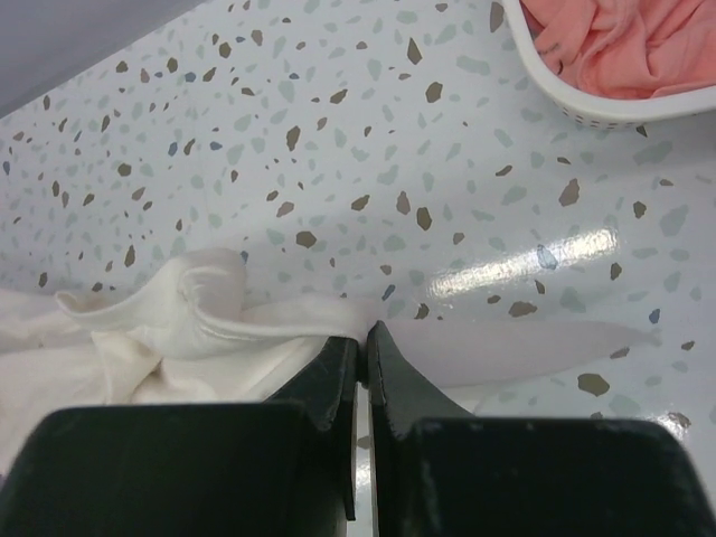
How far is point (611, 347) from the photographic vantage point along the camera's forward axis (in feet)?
1.050

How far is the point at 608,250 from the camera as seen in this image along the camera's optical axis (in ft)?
1.071

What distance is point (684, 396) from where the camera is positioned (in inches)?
11.90

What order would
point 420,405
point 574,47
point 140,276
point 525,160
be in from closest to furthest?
point 420,405
point 574,47
point 525,160
point 140,276

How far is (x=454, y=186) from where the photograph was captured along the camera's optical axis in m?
0.370

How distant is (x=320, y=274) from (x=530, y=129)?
216 millimetres

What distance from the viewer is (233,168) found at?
0.448 m

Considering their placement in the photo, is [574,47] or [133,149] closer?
[574,47]

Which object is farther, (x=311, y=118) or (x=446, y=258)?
(x=311, y=118)

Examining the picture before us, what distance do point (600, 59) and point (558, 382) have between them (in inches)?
9.09

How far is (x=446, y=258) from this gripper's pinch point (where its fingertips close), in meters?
0.230

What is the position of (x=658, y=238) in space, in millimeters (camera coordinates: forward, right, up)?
(316, 211, 27)

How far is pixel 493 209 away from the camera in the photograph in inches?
14.07

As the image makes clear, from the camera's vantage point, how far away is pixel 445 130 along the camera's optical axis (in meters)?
0.376

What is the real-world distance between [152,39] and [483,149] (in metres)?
0.408

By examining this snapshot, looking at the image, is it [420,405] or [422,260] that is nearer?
[420,405]

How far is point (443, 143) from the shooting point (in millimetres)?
376

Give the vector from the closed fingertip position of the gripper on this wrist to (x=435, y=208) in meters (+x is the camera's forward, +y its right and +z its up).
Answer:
(0.224, 0.060, 0.074)

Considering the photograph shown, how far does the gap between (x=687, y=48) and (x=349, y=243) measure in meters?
0.274

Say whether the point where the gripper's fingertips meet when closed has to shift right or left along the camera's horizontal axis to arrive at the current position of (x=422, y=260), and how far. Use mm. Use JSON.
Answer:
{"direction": "right", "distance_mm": 48}

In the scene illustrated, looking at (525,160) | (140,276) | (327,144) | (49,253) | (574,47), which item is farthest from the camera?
(49,253)

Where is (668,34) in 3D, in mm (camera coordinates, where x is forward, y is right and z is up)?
(281, 195, 156)

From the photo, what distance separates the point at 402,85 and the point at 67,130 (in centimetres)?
42.7

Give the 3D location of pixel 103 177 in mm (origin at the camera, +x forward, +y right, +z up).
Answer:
(509, -308, 115)

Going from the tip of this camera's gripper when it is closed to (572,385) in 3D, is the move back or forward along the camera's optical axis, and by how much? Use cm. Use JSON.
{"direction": "forward", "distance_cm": 17.7}

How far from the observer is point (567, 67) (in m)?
0.315

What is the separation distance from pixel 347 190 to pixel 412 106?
9.3 centimetres
